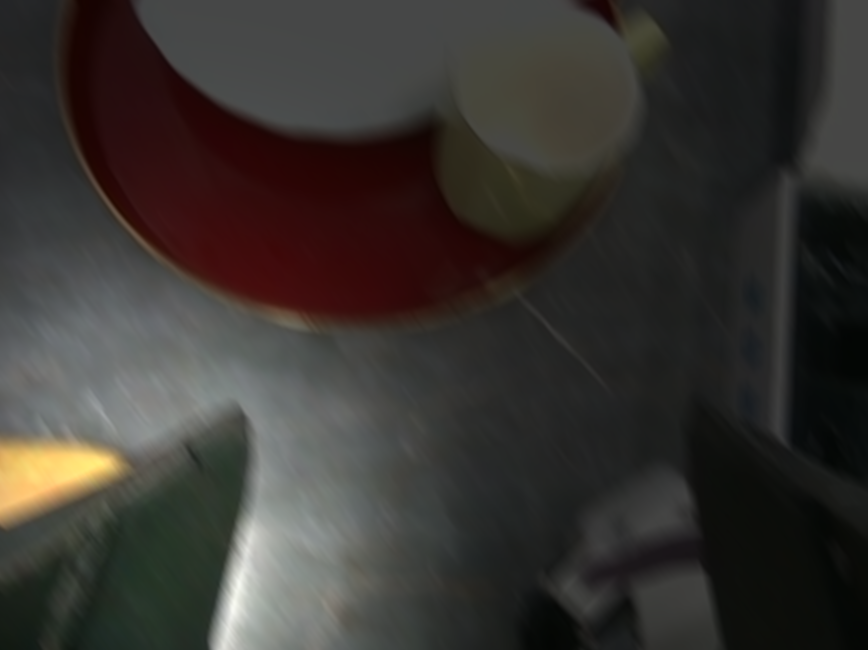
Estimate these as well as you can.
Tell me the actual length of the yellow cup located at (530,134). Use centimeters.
11.5
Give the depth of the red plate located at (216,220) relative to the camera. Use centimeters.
42.7
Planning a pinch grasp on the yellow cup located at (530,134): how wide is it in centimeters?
7.9
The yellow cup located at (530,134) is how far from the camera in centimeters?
40.6
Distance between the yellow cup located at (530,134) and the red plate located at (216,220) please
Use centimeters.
16.7
